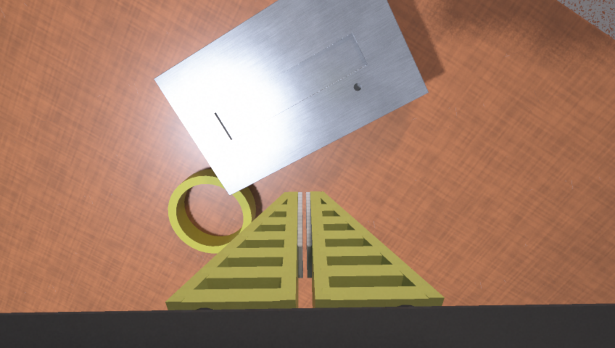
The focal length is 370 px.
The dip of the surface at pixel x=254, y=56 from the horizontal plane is 0 degrees.
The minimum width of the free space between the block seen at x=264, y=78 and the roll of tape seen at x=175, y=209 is 0.4 cm.
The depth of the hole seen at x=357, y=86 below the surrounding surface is 0.9 cm.
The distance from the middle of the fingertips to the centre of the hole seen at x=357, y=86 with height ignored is 3.1 cm.
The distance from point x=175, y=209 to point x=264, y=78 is 18.5 cm.
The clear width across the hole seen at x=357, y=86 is 0.7 cm.
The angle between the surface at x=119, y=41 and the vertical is 90 degrees.
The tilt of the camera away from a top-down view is 19 degrees.
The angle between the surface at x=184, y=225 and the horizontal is 89 degrees.
